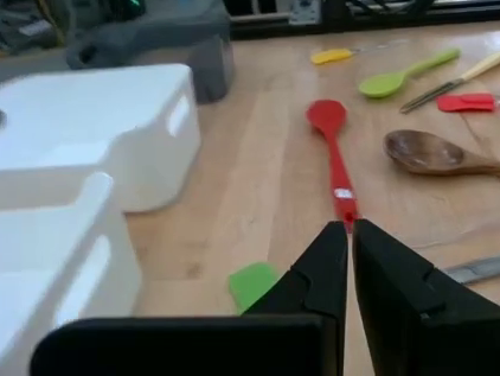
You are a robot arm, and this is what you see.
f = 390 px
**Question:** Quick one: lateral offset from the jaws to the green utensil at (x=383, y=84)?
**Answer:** right: 0.079 m

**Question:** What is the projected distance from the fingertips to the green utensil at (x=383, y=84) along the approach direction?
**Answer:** around 0.374 m

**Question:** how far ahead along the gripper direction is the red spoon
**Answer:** around 0.312 m

